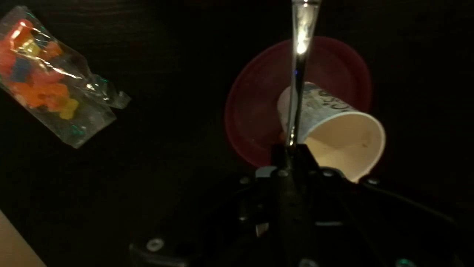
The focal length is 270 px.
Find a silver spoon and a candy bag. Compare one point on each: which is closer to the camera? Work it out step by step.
Silver spoon: pixel (301, 48), depth ≈ 16.1 cm
Candy bag: pixel (48, 74), depth ≈ 27.7 cm
Depths: 16.1 < 27.7
Closer to the camera: silver spoon
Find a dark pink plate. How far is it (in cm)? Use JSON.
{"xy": [246, 122], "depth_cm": 34.6}
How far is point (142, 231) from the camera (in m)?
0.422
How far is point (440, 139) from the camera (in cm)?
41.3
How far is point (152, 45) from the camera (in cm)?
28.8
